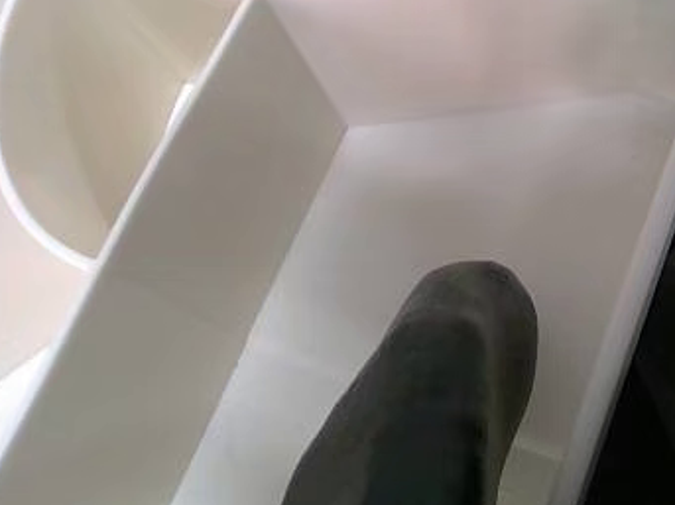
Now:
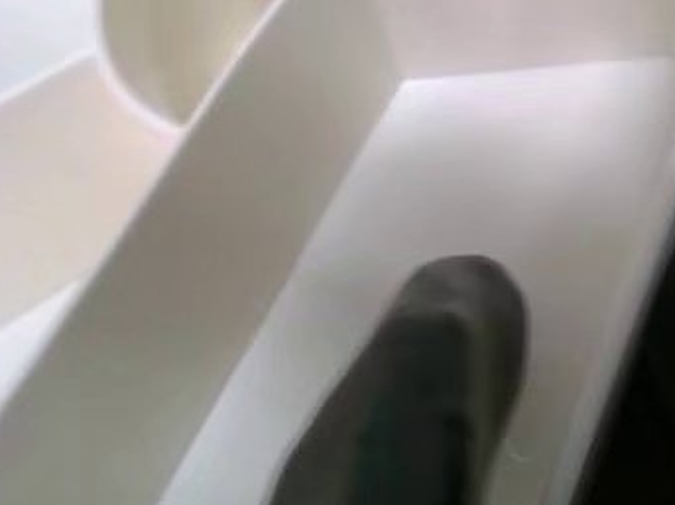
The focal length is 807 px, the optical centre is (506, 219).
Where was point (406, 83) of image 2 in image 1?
[353, 130]
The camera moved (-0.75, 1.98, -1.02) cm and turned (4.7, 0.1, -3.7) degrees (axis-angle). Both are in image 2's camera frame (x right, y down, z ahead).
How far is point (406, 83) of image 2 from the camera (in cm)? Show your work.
In image 1: (353, 130)
Lens distortion: small
Without the rotation = (353, 130) rotated by (-4.7, -0.1, 3.7) degrees = (356, 187)
Disparity in y = 187 - 83 = 104 px
Pixels from centre = 187 - 219 = -32 px
Depth = (focal length * move down - pixels from centre * move ahead) / disparity = (807 * 1.98 - (-32) * (-1.02)) / 104 = (1597.86 - 32.64) / 104 = 1565.22 / 104 = 15.1 cm
